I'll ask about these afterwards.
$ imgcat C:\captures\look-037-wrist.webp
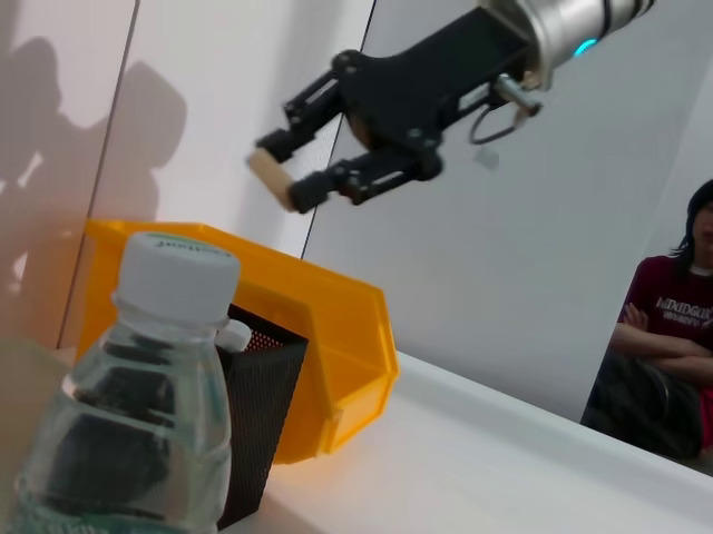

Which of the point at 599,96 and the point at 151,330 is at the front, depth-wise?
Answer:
The closer one is the point at 151,330.
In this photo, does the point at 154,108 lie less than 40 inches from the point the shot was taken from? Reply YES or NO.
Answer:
YES
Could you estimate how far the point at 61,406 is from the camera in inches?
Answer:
The depth is 7.3 inches.
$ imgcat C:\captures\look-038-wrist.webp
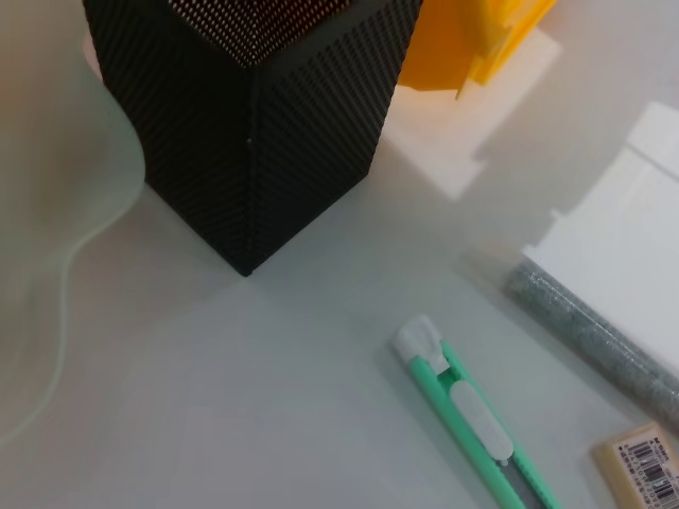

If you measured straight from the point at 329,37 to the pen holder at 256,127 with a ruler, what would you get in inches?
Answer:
The distance is about 1.1 inches.
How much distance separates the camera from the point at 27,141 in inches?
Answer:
The camera is 9.6 inches from the point at 27,141.
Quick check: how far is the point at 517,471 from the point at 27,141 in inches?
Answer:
Roughly 8.3 inches.
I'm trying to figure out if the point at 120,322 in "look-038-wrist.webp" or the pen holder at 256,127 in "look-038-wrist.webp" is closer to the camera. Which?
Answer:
The pen holder at 256,127 in "look-038-wrist.webp" is closer to the camera.
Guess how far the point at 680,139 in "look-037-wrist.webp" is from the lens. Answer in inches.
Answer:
Its depth is about 29.6 inches.
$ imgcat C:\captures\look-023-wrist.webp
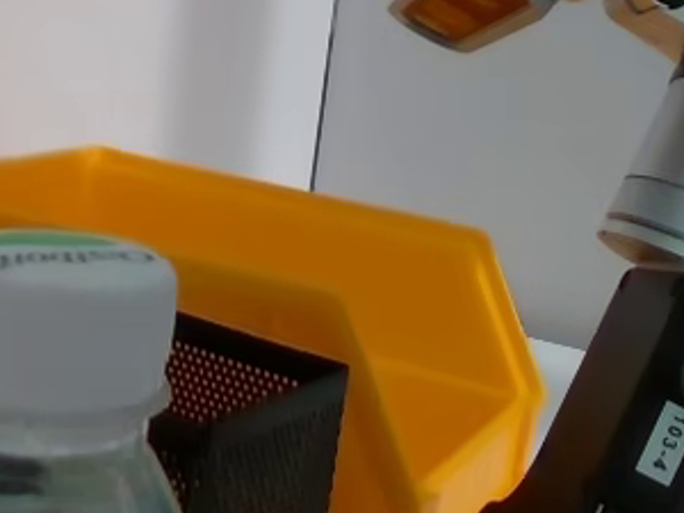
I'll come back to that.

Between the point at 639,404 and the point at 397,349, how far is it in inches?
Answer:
It's about 9.0 inches.
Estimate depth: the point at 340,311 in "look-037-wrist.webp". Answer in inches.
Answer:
The depth is 21.7 inches.
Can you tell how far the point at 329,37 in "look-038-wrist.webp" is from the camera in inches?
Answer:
Approximately 6.4 inches.
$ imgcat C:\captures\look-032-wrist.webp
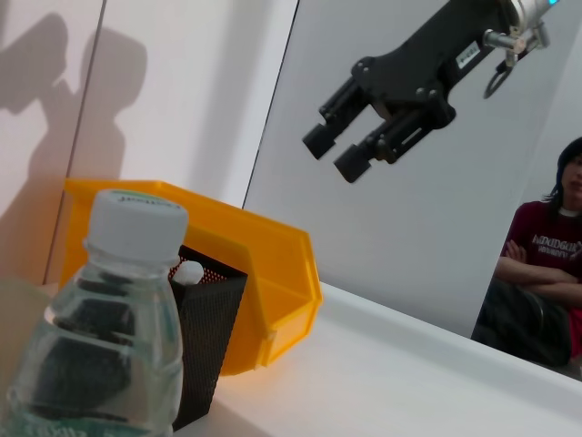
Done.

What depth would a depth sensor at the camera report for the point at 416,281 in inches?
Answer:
Somewhere near 32.9 inches.
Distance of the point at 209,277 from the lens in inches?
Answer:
About 15.8 inches from the camera.
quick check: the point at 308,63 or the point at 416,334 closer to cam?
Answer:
Should be the point at 416,334.
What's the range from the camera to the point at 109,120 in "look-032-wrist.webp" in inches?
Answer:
About 21.6 inches.
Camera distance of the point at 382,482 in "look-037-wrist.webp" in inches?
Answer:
The depth is 19.3 inches.
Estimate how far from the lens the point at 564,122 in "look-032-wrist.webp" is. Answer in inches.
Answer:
I'd say 74.7 inches.
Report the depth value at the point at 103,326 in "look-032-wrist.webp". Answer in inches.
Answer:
Close to 7.3 inches.
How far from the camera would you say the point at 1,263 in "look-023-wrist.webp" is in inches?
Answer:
Looks like 7.2 inches.
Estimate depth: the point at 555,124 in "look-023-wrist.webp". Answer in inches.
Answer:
It's 33.1 inches away.
